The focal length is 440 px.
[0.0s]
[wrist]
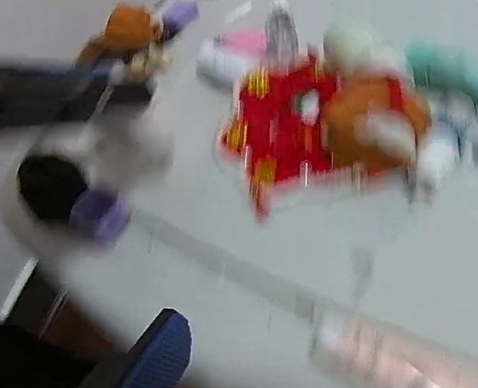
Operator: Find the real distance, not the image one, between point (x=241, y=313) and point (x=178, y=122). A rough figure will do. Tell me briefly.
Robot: From point (x=241, y=313) to point (x=178, y=122) it is 16 cm.
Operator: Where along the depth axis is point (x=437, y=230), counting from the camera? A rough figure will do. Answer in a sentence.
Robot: By my estimate, point (x=437, y=230) is 21 cm from the camera.
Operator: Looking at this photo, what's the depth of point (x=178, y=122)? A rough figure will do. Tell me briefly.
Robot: The depth of point (x=178, y=122) is 32 cm.
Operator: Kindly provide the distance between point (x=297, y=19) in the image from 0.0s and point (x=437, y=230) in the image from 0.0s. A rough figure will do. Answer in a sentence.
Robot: Point (x=297, y=19) in the image from 0.0s and point (x=437, y=230) in the image from 0.0s sit about 24 cm from each other.
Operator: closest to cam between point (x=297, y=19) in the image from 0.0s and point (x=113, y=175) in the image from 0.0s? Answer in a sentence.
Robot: The nearer to the camera, of point (x=297, y=19) in the image from 0.0s and point (x=113, y=175) in the image from 0.0s, is point (x=113, y=175) in the image from 0.0s.
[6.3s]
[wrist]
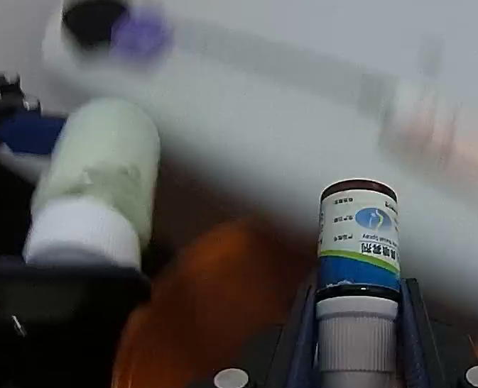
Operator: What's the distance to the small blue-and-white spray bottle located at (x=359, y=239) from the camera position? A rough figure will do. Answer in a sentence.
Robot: The depth of the small blue-and-white spray bottle located at (x=359, y=239) is 10 cm.
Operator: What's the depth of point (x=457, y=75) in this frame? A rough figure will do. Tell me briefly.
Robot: The image puts point (x=457, y=75) at a depth of 18 cm.
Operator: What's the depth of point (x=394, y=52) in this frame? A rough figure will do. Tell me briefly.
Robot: The image puts point (x=394, y=52) at a depth of 20 cm.
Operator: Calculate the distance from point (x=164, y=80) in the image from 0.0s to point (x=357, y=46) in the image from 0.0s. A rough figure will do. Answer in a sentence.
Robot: Measured in 3D, the distance from point (x=164, y=80) in the image from 0.0s to point (x=357, y=46) in the image from 0.0s is 17 cm.
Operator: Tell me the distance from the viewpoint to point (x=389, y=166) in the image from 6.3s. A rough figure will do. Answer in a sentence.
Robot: Measured from the camera, point (x=389, y=166) in the image from 6.3s is 18 cm away.
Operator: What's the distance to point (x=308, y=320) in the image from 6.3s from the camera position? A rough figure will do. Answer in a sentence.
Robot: The z-distance from the camera to point (x=308, y=320) in the image from 6.3s is 10 cm.
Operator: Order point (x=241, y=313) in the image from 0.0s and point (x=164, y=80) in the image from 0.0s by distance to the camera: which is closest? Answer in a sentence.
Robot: Between point (x=241, y=313) in the image from 0.0s and point (x=164, y=80) in the image from 0.0s, the one closer to the camera is point (x=241, y=313) in the image from 0.0s.
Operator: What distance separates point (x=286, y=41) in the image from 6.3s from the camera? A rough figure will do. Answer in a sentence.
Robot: The distance between the lens and point (x=286, y=41) in the image from 6.3s is 24 cm.
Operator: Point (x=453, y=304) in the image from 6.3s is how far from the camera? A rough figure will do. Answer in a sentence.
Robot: Looking through the camera, point (x=453, y=304) in the image from 6.3s is about 15 cm away.
